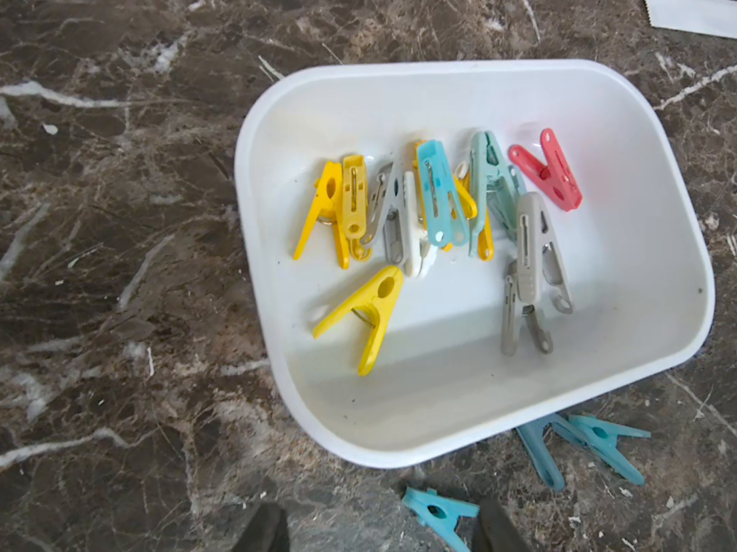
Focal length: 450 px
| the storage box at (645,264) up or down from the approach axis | down |
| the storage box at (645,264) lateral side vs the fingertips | right |
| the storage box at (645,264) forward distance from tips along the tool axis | 19 cm |
